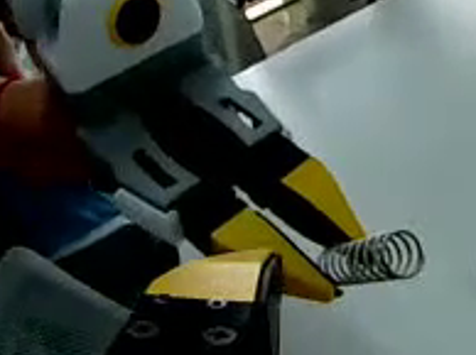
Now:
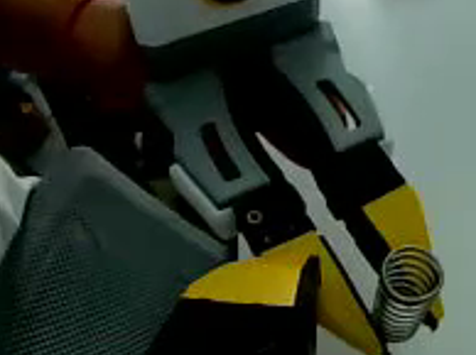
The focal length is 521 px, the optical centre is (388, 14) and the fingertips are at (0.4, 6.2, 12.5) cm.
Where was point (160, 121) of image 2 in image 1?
[95, 154]
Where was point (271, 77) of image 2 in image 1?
[182, 106]
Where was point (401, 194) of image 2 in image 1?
[309, 165]
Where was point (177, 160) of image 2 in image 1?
[121, 184]
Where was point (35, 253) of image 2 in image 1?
out of view
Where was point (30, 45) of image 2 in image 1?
out of view
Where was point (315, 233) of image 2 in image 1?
[251, 210]
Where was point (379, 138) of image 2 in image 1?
[280, 130]
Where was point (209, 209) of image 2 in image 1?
[156, 215]
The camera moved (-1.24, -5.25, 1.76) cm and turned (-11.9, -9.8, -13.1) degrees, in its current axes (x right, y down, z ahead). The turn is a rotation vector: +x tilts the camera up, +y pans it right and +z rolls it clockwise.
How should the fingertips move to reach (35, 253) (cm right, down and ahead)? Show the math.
In image 1: out of view, so can't triangulate
Estimated depth ≈ 23.4 cm
Right of the camera ≈ -21.0 cm
Down from the camera ≈ 14.3 cm
From the fingertips = (right, down, depth) - fingertips = (-21.0, 14.3, 23.4) - (0.4, 6.2, 12.5) = (-21.4, 8.1, 10.9) cm
Between the fingers? no
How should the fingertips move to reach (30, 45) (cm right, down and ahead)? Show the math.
In image 1: out of view, so can't triangulate
Estimated depth ≈ 23.8 cm
Right of the camera ≈ -19.7 cm
Down from the camera ≈ 1.7 cm
From the fingertips = (right, down, depth) - fingertips = (-19.7, 1.7, 23.8) - (0.4, 6.2, 12.5) = (-20.1, -4.5, 11.3) cm
Between the fingers? no
